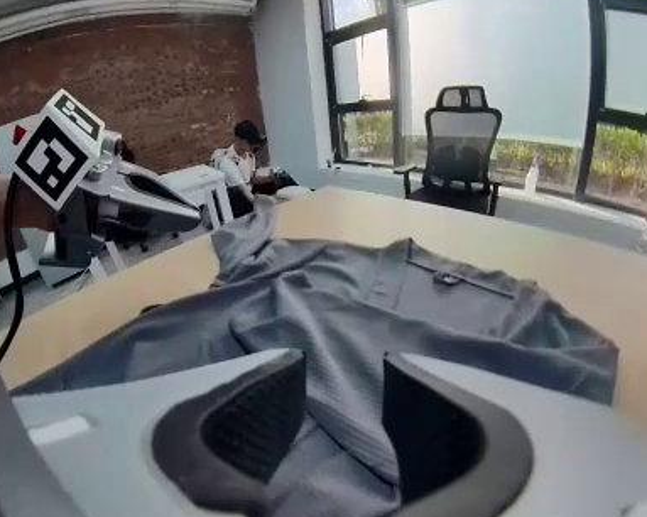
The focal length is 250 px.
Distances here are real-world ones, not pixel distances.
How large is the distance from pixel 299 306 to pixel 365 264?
0.135 meters

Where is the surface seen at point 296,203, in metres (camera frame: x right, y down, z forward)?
(-0.077, -0.152, 0.696)

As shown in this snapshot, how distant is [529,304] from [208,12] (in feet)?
13.170

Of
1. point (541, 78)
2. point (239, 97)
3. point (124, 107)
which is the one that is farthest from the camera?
point (239, 97)

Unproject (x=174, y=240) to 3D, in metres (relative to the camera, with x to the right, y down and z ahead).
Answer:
(-1.529, -0.155, 2.439)

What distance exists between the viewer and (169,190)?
0.869ft

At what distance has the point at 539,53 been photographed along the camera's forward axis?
110.1 cm

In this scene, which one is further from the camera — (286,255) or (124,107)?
(124,107)

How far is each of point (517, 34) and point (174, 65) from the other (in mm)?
3494

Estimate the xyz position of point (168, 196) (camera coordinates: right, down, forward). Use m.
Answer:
(-0.181, -0.067, 0.266)

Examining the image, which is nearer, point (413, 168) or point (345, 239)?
point (345, 239)

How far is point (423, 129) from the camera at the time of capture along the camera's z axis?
83.49 inches

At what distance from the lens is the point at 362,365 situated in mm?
237

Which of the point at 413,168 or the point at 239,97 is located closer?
the point at 413,168

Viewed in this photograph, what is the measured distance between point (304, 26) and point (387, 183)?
197.5 cm

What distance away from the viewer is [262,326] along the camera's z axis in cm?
27.9

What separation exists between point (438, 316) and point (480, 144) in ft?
5.209

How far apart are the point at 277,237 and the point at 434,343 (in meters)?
0.375

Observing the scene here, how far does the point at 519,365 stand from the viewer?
183 millimetres

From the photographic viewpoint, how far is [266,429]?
0.086 metres

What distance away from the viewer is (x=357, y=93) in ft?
7.980

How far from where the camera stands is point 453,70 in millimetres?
1643

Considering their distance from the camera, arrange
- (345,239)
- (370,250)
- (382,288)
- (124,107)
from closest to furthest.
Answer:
(382,288) < (370,250) < (345,239) < (124,107)
